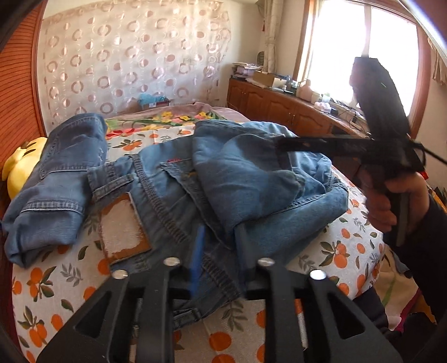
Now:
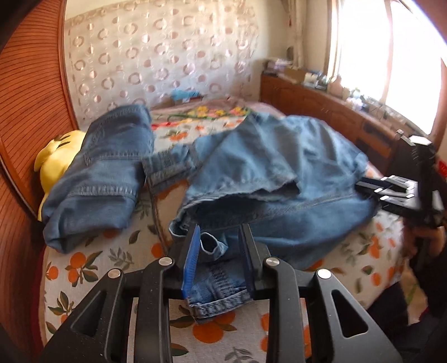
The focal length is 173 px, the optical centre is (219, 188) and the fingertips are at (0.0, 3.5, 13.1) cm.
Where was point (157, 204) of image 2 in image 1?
[101, 219]
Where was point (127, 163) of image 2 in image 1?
[75, 176]
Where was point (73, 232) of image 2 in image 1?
[29, 248]
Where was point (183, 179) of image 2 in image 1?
[126, 192]
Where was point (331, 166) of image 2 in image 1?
[290, 172]
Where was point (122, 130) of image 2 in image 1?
[76, 141]
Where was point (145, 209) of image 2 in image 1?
[93, 224]
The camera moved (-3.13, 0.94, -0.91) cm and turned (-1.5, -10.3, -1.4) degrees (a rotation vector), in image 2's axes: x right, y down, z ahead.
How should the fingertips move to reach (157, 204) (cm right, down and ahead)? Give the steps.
Same point in image 1: (101, 219)
Lens distortion: too large to triangulate
Depth by eye ≈ 19.3 cm
Right of the camera ≈ -7.2 cm
Down from the camera ≈ 1.9 cm
Offset = (right, down, depth) - fingertips = (-7.2, 1.9, 19.3) - (0.0, 3.5, 13.1) = (-7.2, -1.6, 6.2) cm
If I closed now, would that point be between the fingertips? no
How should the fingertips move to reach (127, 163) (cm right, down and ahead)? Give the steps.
Same point in image 1: (75, 176)
Lens distortion: too large to triangulate
Depth by eye ≈ 20.5 cm
Right of the camera ≈ -12.1 cm
Down from the camera ≈ -3.3 cm
Offset = (right, down, depth) - fingertips = (-12.1, -3.3, 20.5) - (0.0, 3.5, 13.1) = (-12.1, -6.8, 7.4) cm
If I closed now, would that point be between the fingertips? no
